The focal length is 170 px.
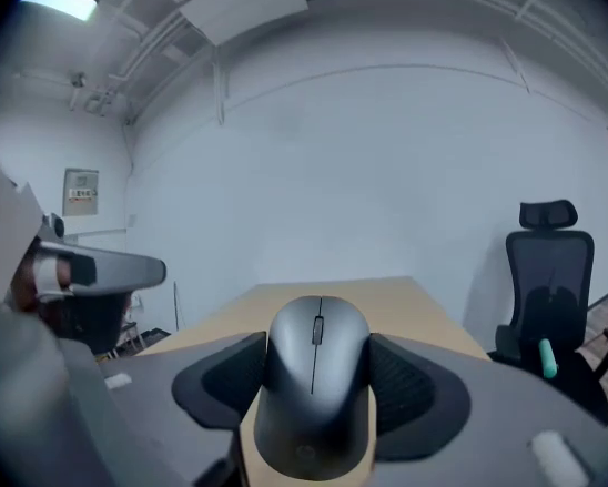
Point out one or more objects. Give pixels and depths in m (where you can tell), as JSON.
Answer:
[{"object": "tan wooden table", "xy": [399, 297], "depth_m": 0.615}, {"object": "dark grey computer mouse", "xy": [316, 386]}]

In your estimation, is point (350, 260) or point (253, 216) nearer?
point (350, 260)

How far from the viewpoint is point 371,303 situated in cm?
62.2

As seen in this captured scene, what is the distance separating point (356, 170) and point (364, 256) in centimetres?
50.3

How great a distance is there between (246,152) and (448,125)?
4.352 feet

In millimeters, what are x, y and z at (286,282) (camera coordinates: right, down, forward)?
(-115, 254, 1088)

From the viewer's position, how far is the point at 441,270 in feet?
2.605

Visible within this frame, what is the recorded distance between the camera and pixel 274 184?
105.5cm

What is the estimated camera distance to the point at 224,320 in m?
0.646

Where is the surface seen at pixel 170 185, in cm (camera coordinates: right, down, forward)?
(-129.9, -56.8, 138.9)

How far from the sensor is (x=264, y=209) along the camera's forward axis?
1.090 metres

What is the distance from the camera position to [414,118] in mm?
761

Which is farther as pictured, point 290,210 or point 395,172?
point 290,210

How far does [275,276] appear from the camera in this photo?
3.641 ft

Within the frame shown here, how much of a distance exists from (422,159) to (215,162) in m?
1.419

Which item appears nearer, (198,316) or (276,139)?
(276,139)

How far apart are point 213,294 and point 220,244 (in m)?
0.444

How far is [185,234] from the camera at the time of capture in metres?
1.355
